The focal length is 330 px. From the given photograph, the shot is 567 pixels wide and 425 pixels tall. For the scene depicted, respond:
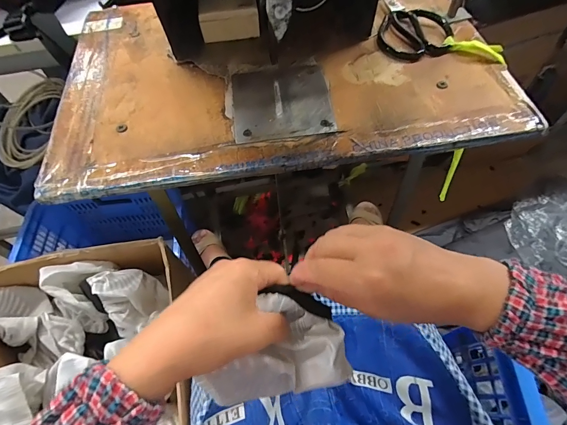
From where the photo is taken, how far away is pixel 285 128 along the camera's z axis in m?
0.41

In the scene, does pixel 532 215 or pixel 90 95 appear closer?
pixel 90 95

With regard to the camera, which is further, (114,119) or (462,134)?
(114,119)

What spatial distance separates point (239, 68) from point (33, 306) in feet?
1.75

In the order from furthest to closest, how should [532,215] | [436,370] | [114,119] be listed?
[532,215], [114,119], [436,370]

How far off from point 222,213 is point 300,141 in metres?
0.84

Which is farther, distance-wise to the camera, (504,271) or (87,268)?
(87,268)

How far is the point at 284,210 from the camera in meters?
1.23

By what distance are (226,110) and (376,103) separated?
7.73 inches

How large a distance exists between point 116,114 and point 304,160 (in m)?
0.27

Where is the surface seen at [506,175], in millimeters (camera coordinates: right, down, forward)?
(779, -128, 1148)

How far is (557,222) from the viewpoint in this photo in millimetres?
1137

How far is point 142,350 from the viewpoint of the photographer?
209 mm

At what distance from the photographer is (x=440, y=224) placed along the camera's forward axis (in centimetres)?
122.6

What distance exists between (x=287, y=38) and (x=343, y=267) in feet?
1.36

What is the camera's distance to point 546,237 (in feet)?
3.65

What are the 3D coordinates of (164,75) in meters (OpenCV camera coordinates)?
(-0.172, -0.198, 0.475)

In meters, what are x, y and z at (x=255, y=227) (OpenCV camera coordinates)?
(-0.100, 0.052, 1.176)

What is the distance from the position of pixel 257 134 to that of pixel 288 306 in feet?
0.74

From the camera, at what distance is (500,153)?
3.705 feet

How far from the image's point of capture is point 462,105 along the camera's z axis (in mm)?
423

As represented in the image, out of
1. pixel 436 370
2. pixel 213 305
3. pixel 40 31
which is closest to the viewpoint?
pixel 213 305

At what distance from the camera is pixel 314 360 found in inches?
10.26
